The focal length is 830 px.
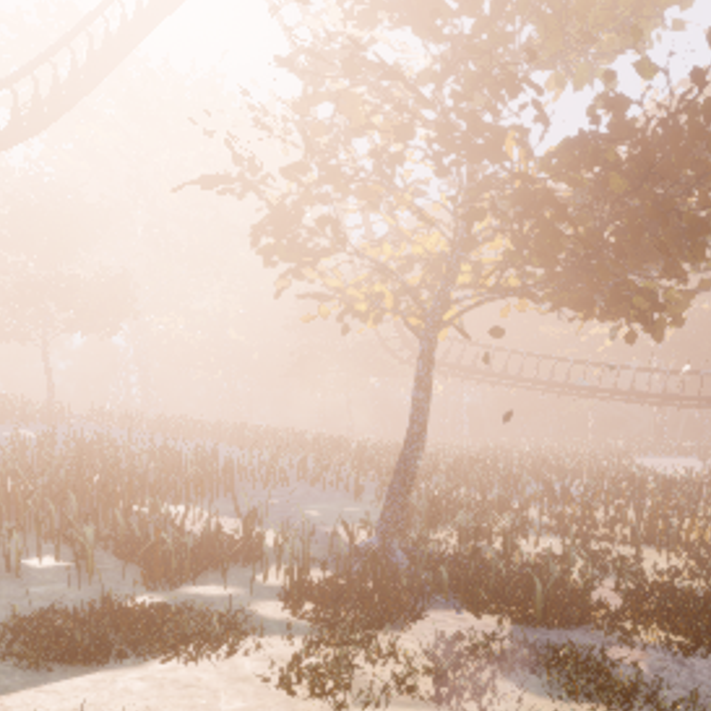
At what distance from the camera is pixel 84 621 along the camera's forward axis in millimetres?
11576

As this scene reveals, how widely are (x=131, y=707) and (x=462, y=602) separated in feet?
23.9

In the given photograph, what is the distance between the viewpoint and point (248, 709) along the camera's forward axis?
9276mm

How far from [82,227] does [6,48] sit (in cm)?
1734

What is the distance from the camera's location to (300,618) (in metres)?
13.1

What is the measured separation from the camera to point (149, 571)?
1499 cm

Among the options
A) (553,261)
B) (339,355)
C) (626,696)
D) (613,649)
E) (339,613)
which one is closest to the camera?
(626,696)

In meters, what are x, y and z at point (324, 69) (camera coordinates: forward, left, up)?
(20.64, 0.64, 6.23)

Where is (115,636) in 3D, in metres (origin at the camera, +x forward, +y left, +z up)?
(11.80, 3.50, -4.15)

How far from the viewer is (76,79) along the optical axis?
2746cm

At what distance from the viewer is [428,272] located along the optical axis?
909 inches

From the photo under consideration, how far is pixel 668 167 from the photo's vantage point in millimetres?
16353

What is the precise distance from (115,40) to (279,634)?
23.0 meters

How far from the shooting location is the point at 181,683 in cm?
1006

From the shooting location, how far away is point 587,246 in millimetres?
15181

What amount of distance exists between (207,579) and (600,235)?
974 cm

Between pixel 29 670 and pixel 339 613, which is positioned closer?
pixel 29 670

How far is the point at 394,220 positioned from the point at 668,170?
8.18 m

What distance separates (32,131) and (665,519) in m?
21.6

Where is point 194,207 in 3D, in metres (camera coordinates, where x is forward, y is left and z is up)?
(55.96, 10.02, 8.71)

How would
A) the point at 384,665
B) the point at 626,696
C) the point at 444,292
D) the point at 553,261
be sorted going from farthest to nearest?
the point at 444,292 → the point at 553,261 → the point at 384,665 → the point at 626,696

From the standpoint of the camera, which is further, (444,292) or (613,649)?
(444,292)

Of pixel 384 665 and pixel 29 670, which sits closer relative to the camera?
pixel 29 670
